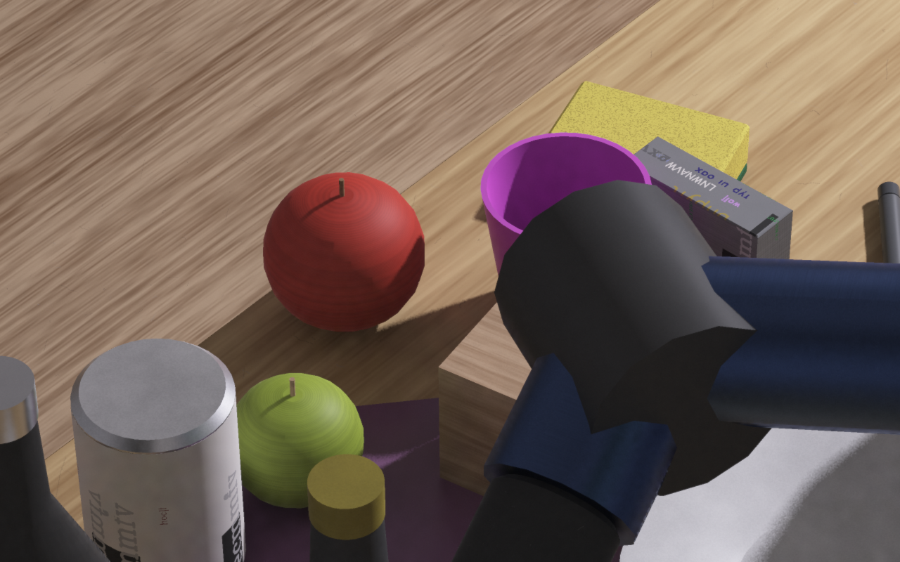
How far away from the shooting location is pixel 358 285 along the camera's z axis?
172.7 cm

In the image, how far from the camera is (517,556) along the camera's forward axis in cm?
123.2

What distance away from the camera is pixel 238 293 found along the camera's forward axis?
2.89m

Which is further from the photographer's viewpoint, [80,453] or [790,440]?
[790,440]

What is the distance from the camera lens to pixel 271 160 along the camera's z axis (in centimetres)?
302.0

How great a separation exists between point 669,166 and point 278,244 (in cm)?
19.9

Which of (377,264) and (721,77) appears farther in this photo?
(721,77)

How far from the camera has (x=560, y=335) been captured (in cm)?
125.7

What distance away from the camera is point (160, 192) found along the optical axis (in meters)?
2.99

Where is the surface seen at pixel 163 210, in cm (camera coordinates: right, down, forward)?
(-24.1, -6.0, 297.3)

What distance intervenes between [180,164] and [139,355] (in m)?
1.43

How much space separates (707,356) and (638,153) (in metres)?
0.53

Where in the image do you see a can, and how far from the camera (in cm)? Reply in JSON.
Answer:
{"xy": [159, 454], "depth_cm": 155.7}

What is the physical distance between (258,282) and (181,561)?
1305mm

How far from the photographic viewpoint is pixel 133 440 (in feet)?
5.11

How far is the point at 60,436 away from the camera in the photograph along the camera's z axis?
2.77 meters

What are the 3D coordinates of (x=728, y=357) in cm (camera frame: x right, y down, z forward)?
(9.8, 2.7, 124.3)

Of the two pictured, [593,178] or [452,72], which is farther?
[452,72]
